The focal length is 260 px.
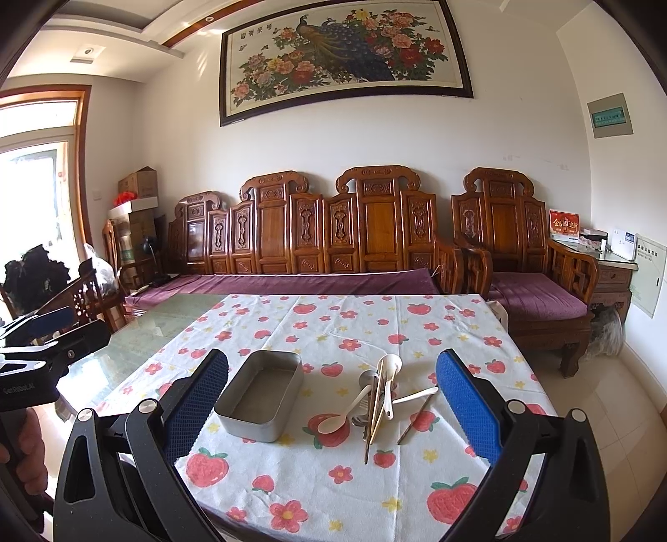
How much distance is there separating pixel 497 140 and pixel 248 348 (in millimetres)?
1785

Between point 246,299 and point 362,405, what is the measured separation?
0.698m

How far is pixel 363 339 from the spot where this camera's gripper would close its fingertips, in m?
0.553

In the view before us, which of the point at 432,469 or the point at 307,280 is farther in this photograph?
the point at 307,280

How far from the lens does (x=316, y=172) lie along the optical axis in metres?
1.574

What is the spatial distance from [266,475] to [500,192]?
1.739 meters

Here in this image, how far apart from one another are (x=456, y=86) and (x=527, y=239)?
3.559 feet

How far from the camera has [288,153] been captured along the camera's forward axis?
5.140ft

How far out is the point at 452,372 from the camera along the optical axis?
94 millimetres

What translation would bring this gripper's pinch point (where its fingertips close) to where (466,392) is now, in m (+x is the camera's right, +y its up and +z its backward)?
(0.050, -0.006, 0.048)

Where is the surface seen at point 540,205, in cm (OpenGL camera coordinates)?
(136.0, 49.7, -121.2)

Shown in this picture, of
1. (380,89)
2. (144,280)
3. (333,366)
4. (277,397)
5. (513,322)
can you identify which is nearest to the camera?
(277,397)

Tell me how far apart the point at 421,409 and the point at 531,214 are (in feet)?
5.056

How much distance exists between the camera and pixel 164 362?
58.8 centimetres

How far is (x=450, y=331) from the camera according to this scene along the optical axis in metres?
0.651

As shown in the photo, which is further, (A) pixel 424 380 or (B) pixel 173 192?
(B) pixel 173 192

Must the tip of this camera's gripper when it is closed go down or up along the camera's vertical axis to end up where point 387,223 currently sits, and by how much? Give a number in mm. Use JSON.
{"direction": "up", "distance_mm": 385}

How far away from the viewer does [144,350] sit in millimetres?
644

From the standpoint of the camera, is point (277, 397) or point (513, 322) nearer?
point (277, 397)

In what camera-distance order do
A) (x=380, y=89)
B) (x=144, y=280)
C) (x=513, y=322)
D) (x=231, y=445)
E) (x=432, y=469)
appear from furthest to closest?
(x=144, y=280)
(x=380, y=89)
(x=513, y=322)
(x=231, y=445)
(x=432, y=469)

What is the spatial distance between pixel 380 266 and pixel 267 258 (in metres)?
0.748

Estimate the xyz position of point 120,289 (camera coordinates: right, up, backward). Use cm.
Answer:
(-161.6, -5.9, -147.1)

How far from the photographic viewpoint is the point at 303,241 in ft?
5.338

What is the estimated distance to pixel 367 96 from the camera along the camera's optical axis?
4.353 feet

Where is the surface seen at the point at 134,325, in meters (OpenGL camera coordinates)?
(-0.804, -0.179, -0.806)

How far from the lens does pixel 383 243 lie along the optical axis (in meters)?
1.511

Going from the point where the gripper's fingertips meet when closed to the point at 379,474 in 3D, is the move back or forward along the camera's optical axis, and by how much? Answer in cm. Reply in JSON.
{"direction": "forward", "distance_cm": 16.8}
